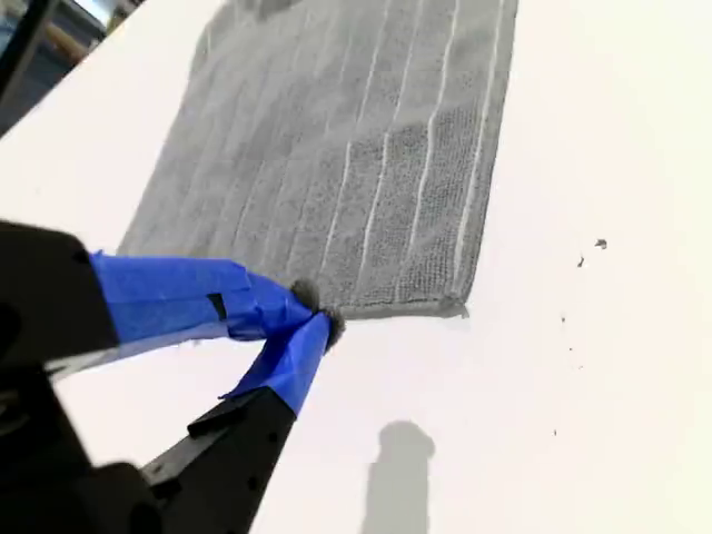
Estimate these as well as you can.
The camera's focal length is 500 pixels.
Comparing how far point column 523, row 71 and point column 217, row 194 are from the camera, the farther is point column 217, row 194.
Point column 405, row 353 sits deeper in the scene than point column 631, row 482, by 5.2 cm.
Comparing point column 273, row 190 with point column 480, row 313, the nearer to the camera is point column 480, row 313.
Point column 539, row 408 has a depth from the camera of 15.8 cm.
